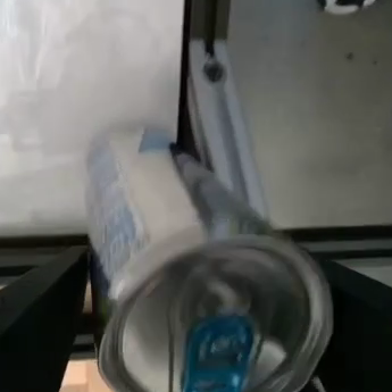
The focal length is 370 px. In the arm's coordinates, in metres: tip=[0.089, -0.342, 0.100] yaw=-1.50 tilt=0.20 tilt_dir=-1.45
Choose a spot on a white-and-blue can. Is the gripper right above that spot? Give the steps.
White-and-blue can: at (146, 226)
Going straight down, the gripper lands at: (182, 261)
Offset right in the picture: about -0.014 m
Offset up in the picture: about 0.019 m
Picture right, in the arm's axes = (cos(yaw), sin(yaw)) = (cos(-1.50), sin(-1.50)) = (0.071, -0.997)
Picture up, in the arm's axes = (-sin(yaw), cos(yaw)) = (0.997, 0.071)
Move = offset right * picture right + offset up * picture up = -0.014 * (0.071, -0.997) + 0.019 * (0.997, 0.071) = (0.018, 0.015) m
New position = tip + move = (0.089, -0.342) + (0.018, 0.015) = (0.107, -0.327) m
Distance to move = sqrt(0.018^2 + 0.015^2) = 0.023 m
Lined up (within 0.02 m)? 0.023 >= 0.02, so no
